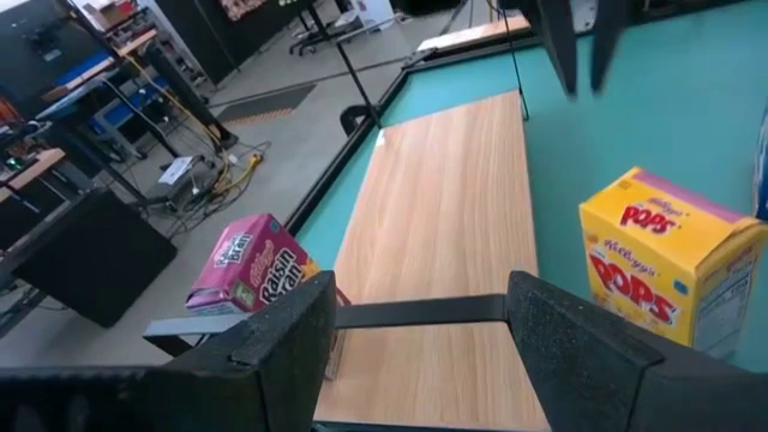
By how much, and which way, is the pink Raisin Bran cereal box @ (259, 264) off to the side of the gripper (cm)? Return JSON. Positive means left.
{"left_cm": 9.5}

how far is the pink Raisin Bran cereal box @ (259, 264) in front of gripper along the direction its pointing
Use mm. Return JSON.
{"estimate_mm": 135}

